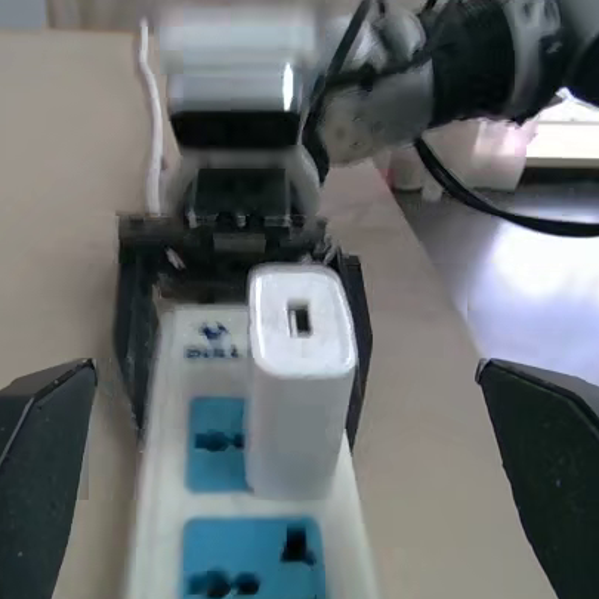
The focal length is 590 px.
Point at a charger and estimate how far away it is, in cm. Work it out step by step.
Pixel: (296, 370)
Opposite edges: (249, 381), (353, 382)
Size in the image = √((353 − 249)² + (382 − 381)²) = 104 px
True size ≈ 2.2 cm
Depth = focal length × true size / size in the image = 590 × 2.2 / 104 = 12.5 cm
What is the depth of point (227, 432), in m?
0.165
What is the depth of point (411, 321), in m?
0.277
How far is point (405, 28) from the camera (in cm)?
26.6
